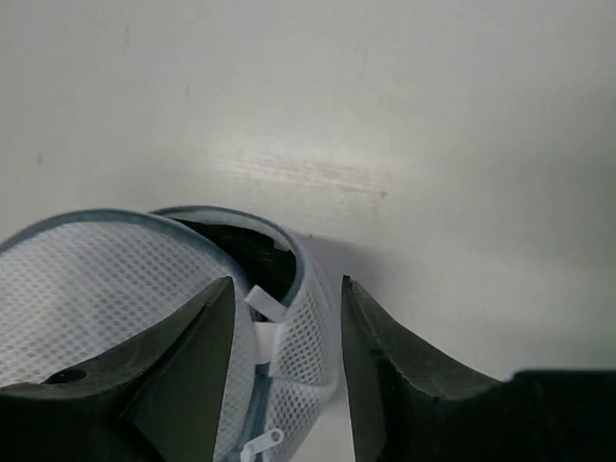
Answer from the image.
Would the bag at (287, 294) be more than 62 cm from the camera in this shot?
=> no
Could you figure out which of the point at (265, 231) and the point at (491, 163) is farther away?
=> the point at (491, 163)
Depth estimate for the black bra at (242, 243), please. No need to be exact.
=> 27 cm
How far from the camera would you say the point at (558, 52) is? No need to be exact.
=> 32 cm
